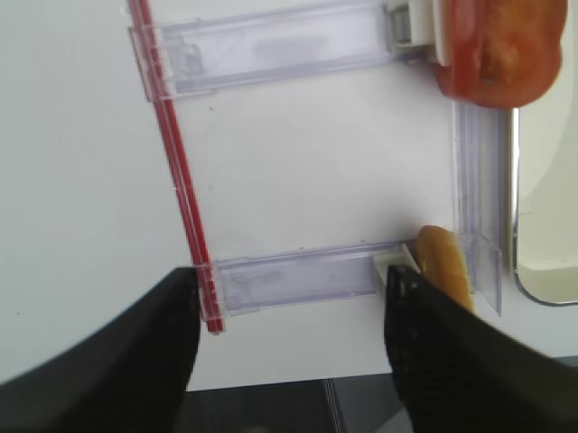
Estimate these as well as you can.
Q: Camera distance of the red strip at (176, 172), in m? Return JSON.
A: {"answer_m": 0.261}
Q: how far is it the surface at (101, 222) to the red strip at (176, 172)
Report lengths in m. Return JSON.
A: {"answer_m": 0.058}
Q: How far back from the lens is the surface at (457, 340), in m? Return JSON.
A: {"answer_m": 0.079}
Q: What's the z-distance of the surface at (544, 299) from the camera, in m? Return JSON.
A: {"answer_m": 0.259}
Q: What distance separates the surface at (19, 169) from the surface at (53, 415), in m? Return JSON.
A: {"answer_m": 0.249}
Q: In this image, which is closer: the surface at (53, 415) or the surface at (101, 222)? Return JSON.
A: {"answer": "surface at (53, 415)"}
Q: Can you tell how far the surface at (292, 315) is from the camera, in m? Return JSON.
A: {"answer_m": 0.293}
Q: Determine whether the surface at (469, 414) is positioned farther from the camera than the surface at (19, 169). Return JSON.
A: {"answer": false}
